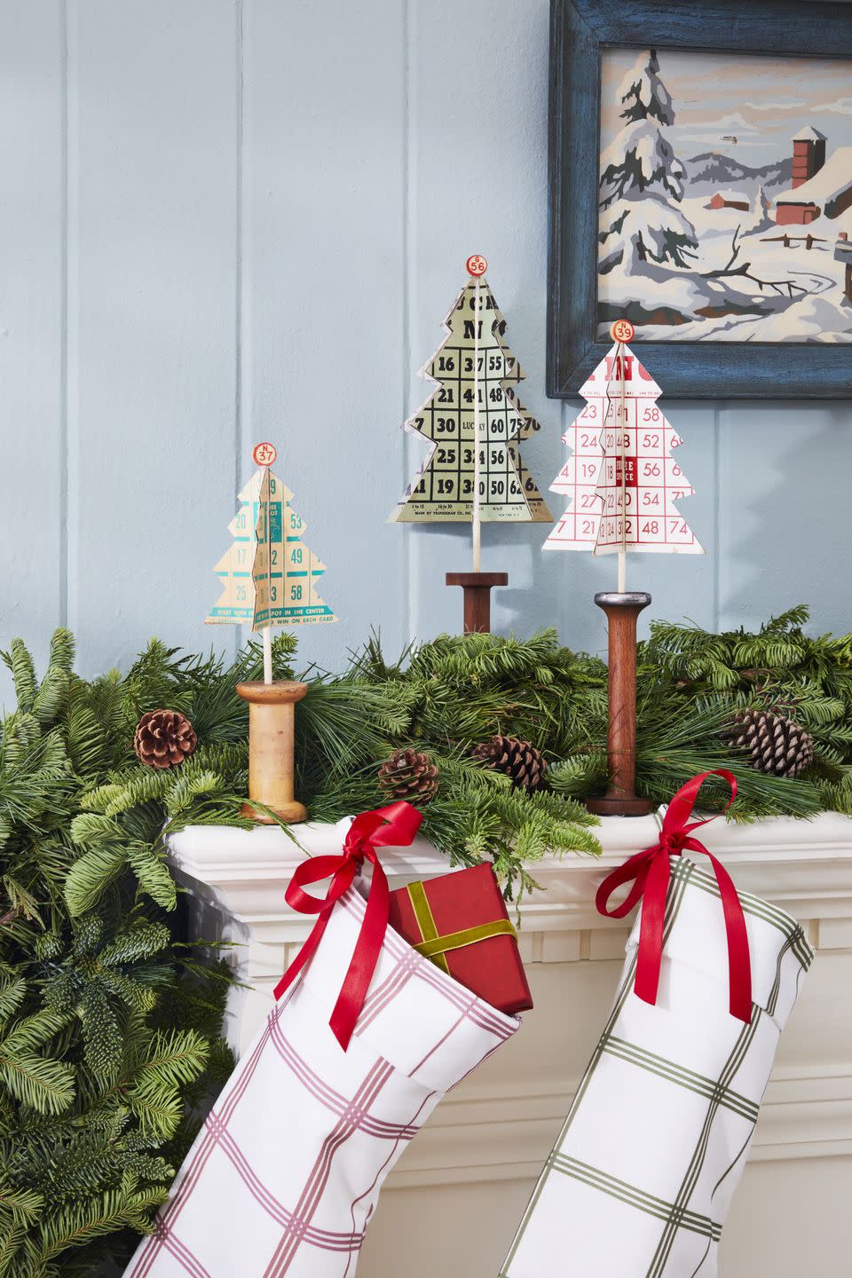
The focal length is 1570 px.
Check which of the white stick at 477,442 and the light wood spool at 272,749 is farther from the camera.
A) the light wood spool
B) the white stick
B)
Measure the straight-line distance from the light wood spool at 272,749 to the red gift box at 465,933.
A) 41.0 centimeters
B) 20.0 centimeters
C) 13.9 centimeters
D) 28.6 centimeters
B)
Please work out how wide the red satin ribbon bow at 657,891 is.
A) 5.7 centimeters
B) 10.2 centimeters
B)
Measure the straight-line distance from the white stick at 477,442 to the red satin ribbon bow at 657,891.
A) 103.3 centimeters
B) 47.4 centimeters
B)
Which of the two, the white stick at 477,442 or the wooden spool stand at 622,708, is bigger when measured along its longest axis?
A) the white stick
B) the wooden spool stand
A)
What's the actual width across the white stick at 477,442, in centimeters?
0.5 centimeters.
